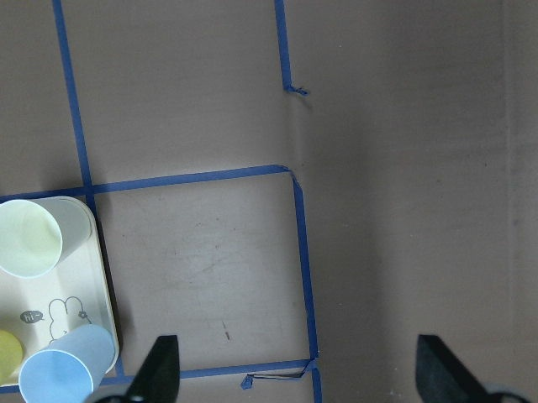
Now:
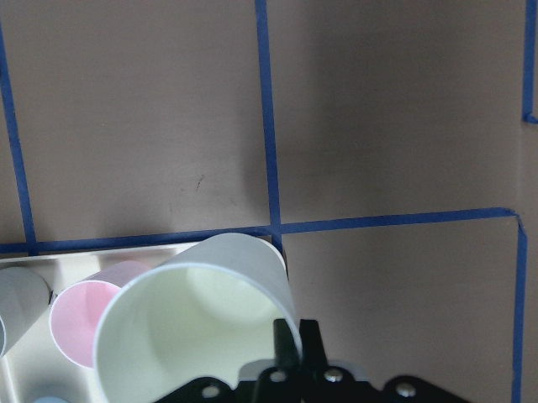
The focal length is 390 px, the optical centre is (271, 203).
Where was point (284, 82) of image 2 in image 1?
[82, 65]
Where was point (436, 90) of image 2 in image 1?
[208, 67]
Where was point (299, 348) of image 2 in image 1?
on the gripper
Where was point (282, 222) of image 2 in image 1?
[92, 183]
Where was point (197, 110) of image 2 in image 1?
[13, 91]
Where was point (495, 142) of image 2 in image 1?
[263, 109]
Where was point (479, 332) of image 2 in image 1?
[270, 275]
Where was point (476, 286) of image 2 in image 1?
[262, 234]
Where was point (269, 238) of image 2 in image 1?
[83, 198]
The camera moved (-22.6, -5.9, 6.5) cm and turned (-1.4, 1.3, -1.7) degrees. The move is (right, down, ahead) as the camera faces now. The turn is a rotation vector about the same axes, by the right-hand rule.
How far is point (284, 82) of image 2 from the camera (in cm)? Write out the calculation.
Same point in image 1: (82, 65)
Lens distortion: small
With the camera's turn undone = (82, 65) rotated by (1.4, -1.3, 1.7) degrees = (74, 47)
Parallax in x = 74 - 284 = -210 px
Pixels from centre = 74 - 271 = -197 px
Depth = (focal length * move right - pixels from centre * move ahead) / parallax = (390 * (-22.6) - (-197) * 6.5) / (-210) = (-8814 - (-1280.5)) / (-210) = -7533.5 / (-210) = 35.9 cm
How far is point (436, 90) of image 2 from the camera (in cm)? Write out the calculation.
Same point in image 1: (208, 67)
Lens distortion: small
With the camera's turn undone = (208, 67) rotated by (1.4, -1.3, 1.7) degrees = (203, 54)
Parallax in x = 203 - 436 = -233 px
Pixels from centre = 203 - 271 = -68 px
Depth = (focal length * move right - pixels from centre * move ahead) / parallax = (390 * (-22.6) - (-68) * 6.5) / (-233) = (-8814 - (-442)) / (-233) = -8372 / (-233) = 35.9 cm
